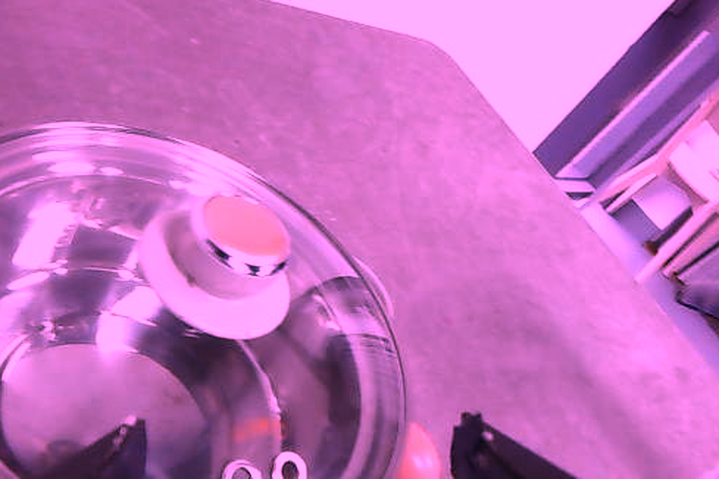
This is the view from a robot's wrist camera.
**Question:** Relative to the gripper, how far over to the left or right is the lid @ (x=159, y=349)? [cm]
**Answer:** 8.8 cm to the left

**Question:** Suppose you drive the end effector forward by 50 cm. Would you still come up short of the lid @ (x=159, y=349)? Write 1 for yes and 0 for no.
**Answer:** 0

